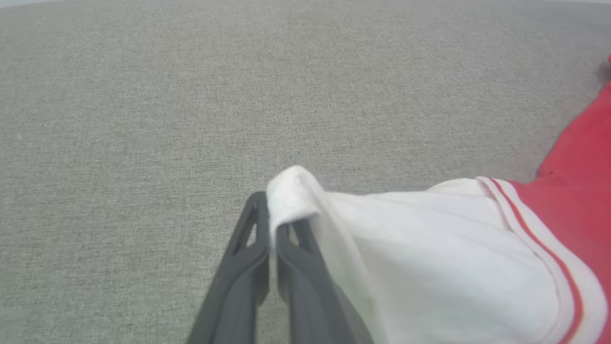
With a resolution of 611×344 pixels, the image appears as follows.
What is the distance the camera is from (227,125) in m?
0.238

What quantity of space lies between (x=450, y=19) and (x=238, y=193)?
319 millimetres

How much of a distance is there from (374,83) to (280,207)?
21.7 cm

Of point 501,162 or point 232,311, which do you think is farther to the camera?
point 501,162

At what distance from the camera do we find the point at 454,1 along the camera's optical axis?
41.9cm

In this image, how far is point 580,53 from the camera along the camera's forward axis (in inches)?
13.73

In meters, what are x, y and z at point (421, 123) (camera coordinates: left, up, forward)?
(-0.084, 0.035, 0.254)

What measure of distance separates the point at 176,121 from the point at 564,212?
24.9cm

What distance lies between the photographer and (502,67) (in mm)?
314

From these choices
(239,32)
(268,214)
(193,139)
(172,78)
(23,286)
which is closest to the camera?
(268,214)

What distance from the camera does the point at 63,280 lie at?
16.4 centimetres

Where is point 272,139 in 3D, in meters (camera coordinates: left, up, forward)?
(0.023, 0.022, 0.232)

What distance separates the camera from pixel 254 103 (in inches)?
10.01

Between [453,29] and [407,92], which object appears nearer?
[407,92]

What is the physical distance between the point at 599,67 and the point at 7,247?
0.495 meters

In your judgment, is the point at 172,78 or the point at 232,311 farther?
the point at 172,78

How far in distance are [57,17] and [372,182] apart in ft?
1.214

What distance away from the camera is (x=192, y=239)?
0.603 feet

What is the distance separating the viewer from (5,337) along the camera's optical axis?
0.147 meters

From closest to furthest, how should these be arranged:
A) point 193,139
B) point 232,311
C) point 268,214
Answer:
point 232,311
point 268,214
point 193,139

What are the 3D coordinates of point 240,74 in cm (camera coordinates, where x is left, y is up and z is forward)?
(5.4, 8.0, 27.7)

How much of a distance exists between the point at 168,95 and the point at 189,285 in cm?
15.1

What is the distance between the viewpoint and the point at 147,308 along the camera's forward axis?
0.530 feet
